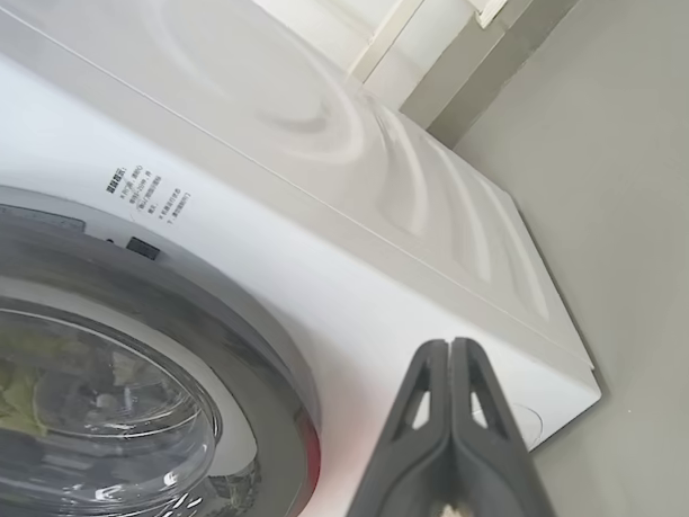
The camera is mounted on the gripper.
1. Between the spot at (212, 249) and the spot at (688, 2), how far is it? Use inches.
27.4 inches
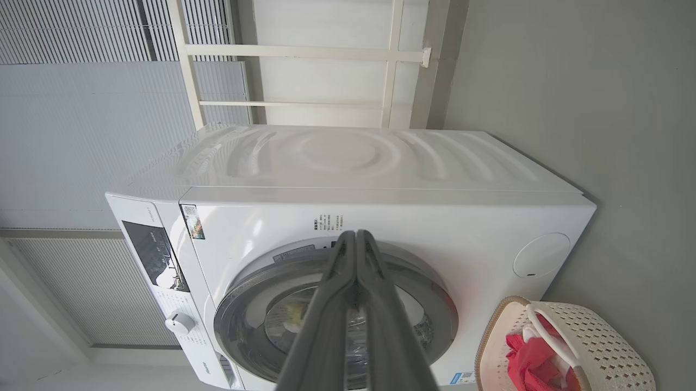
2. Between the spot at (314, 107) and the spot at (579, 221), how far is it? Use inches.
36.8 inches
